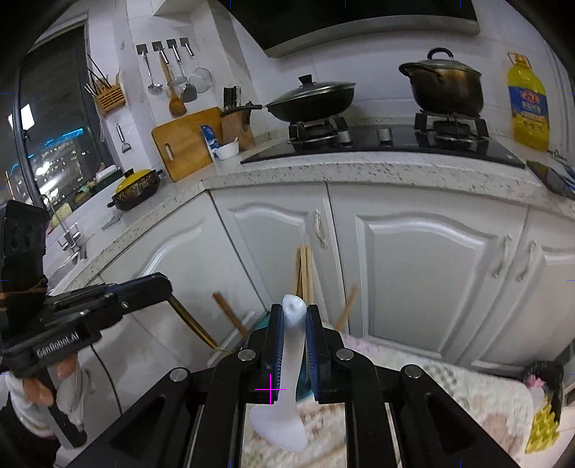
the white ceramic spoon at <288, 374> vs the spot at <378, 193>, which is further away the spot at <378, 193>
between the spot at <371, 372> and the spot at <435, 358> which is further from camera the spot at <435, 358>
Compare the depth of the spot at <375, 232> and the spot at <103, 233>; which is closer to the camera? the spot at <375, 232>
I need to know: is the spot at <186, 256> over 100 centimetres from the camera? no
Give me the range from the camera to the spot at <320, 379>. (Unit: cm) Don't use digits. seven centimetres
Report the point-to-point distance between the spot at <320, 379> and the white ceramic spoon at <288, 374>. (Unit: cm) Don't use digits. seven centimetres
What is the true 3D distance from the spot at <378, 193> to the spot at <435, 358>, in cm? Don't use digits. sixty-three centimetres
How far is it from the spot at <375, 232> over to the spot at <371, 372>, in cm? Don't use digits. forty-five centimetres
